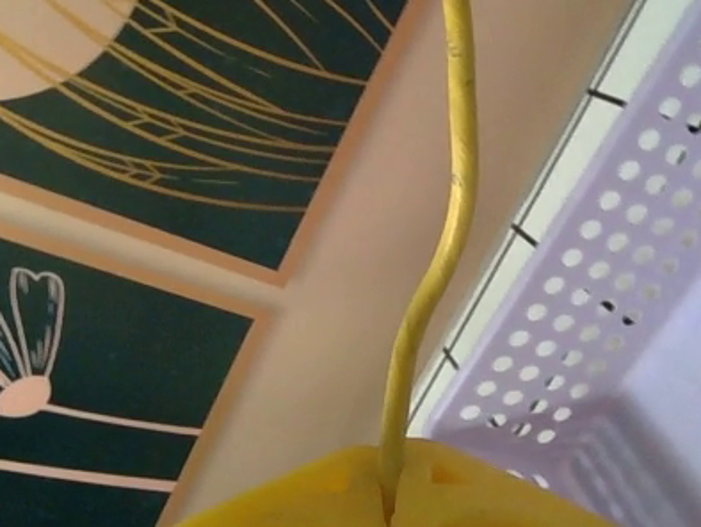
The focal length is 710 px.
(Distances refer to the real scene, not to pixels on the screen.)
Q: The spot at pixel <109, 472> is how far from the spot at pixel <112, 210>?
A: 219 mm
Q: Please estimate how far the spot at pixel <582, 187> lies from the spot at pixel <34, 214>.
A: 363 mm
Q: distance from camera to the spot at pixel <112, 210>?
A: 490 mm
Q: Compare the spot at pixel <513, 351> with the spot at pixel <34, 214>: which one is closer to the camera?
A: the spot at pixel <513, 351>
